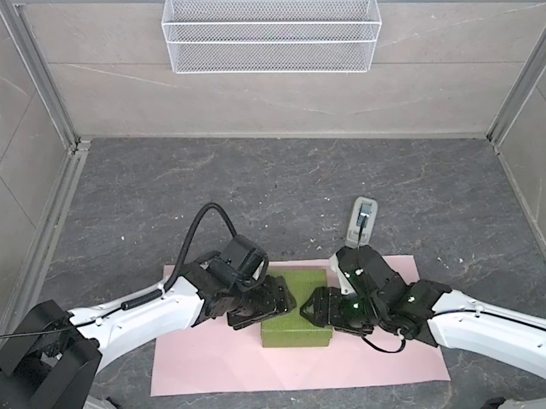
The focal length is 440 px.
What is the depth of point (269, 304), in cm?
75.6
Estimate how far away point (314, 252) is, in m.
1.006
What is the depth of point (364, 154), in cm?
119.1
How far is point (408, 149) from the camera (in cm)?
120.7
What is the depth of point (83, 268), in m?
0.981
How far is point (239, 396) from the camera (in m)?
0.814
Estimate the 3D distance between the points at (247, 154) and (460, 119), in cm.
59.9
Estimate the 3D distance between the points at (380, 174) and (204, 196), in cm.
45.5
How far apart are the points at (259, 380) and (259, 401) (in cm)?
3.8
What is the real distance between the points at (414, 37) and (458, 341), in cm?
71.0
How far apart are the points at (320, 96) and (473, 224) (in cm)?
48.7
